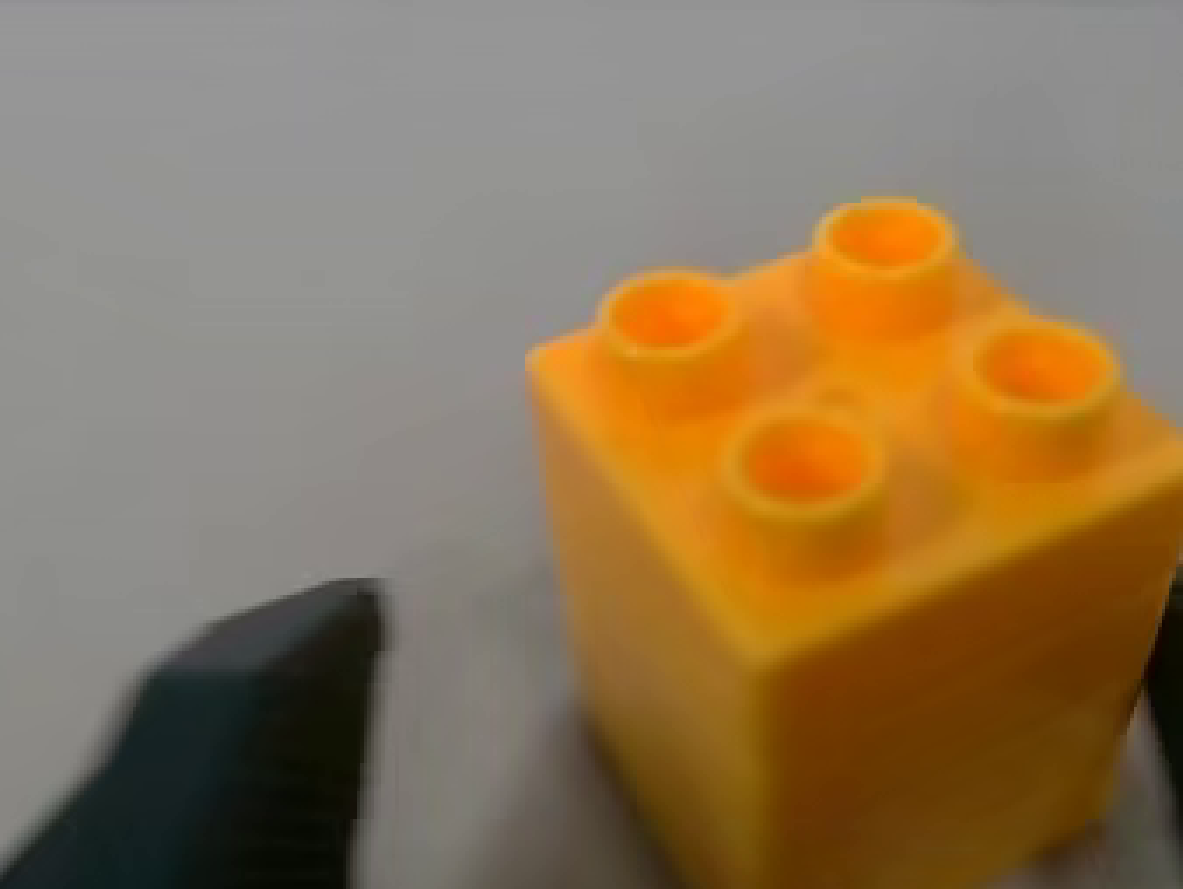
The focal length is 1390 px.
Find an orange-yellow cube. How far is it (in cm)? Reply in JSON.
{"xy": [866, 502], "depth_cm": 7.4}
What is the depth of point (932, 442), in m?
0.08
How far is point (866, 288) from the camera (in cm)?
8.7
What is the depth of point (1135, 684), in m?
0.09
